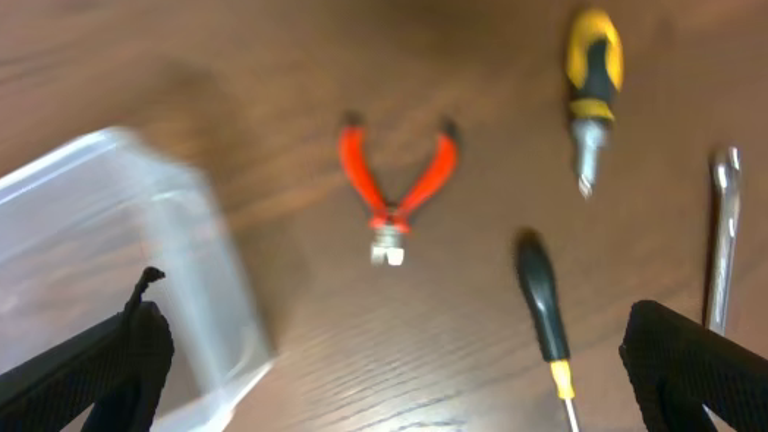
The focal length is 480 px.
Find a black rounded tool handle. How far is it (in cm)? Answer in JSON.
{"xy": [535, 271], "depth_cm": 31.3}
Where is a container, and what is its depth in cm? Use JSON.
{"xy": [43, 246], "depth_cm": 36.8}
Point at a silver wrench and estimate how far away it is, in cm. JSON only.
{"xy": [727, 170], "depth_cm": 30.9}
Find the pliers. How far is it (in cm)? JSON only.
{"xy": [389, 214], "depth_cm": 33.6}
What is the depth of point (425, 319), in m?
0.325
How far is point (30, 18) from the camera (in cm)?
39.4
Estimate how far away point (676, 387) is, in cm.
7.9
